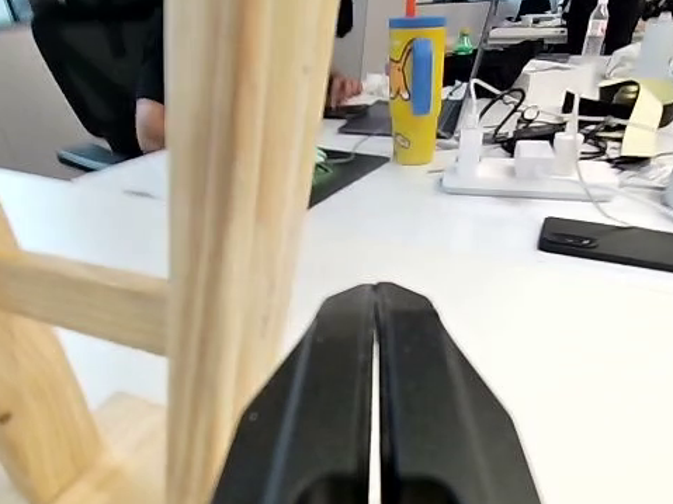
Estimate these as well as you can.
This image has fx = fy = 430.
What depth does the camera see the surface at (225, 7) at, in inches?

Approximately 3.3 inches

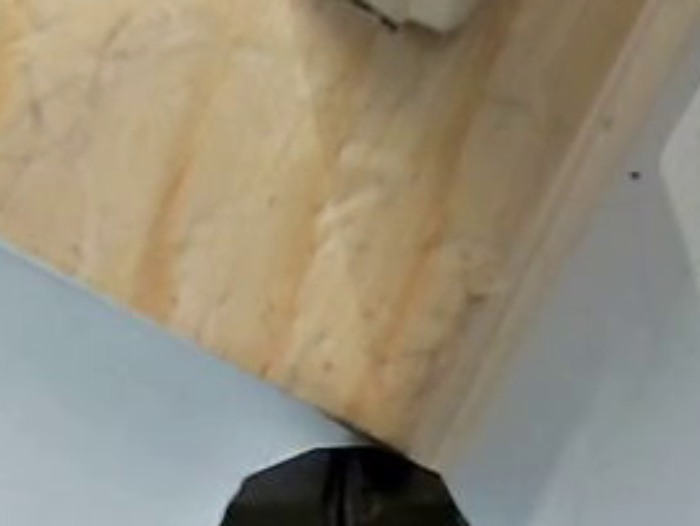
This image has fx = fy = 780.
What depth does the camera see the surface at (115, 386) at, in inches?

Approximately 4.3 inches

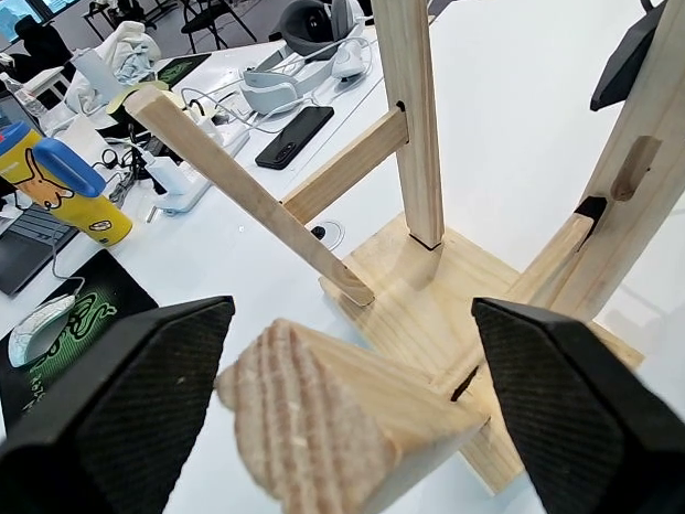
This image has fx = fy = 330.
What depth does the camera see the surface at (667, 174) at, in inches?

Approximately 5.8 inches

